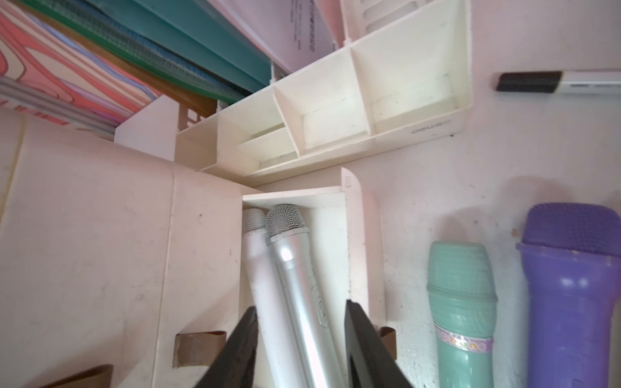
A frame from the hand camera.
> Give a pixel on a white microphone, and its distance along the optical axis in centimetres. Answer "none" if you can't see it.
(x=258, y=269), 24.0 centimeters
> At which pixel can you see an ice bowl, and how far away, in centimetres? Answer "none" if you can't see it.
none
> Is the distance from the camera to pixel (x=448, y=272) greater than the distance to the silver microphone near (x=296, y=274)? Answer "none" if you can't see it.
no
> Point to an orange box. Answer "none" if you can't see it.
none
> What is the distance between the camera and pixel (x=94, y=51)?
19.3 centimeters
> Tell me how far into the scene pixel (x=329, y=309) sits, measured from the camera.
24.5 centimeters
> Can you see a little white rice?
no
